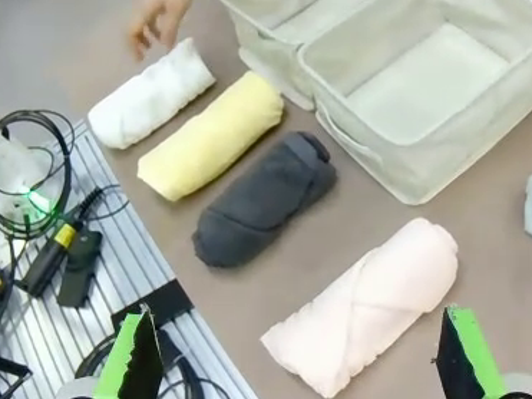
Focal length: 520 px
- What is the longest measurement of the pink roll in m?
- 0.218 metres
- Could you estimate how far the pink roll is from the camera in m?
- 0.506 metres
